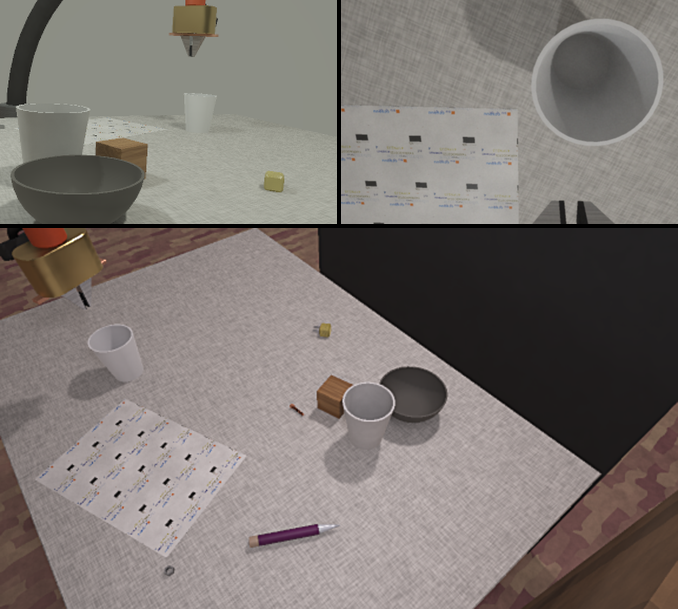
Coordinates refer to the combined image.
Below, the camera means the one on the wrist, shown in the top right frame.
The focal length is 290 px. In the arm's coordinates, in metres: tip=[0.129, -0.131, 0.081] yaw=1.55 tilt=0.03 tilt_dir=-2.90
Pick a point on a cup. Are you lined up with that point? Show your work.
Cup: at (597, 82)
Going straight down, the gripper lands at: (557, 94)
Gap right in the picture ≈ 0.039 m
Gap up in the picture ≈ 0.003 m
Picture right, in the arm's axes = (cos(yaw), sin(yaw)) = (cos(1.55), sin(1.55)) = (0.021, 1.000)
Picture up, in the arm's axes = (-sin(yaw), cos(yaw)) = (-1.000, 0.021)
Move = gap right × picture right + gap up × picture up = 0.039 × (0.021, 1.000) + 0.003 × (-1.000, 0.021) = (-0.002, 0.039) m
New position = tip + move = (0.129, -0.131) + (-0.002, 0.039) = (0.127, -0.092) m
Length of the move = √((-0.002)² + 0.039²) = 0.039 m
Lined up (within 0.02 m)? 0.039 ≥ 0.02, so no
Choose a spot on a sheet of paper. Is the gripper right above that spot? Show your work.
Sheet of paper: at (422, 174)
Going straight down, the gripper lands at: (557, 94)
Gap right in the picture ≈ -0.143 m
Gap up in the picture ≈ -0.105 m
Picture right, in the arm's axes = (cos(yaw), sin(yaw)) = (cos(1.55), sin(1.55)) = (0.021, 1.000)
Picture up, in the arm's axes = (-sin(yaw), cos(yaw)) = (-1.000, 0.021)
Move = gap right × picture right + gap up × picture up = -0.143 × (0.021, 1.000) + (-0.105) × (-1.000, 0.021) = (0.102, -0.145) m
New position = tip + move = (0.129, -0.131) + (0.102, -0.145) = (0.231, -0.276) m
Length of the move = √(0.102² + (-0.145)²) = 0.177 m
Lined up (within 0.02 m)? 0.177 ≥ 0.02, so no
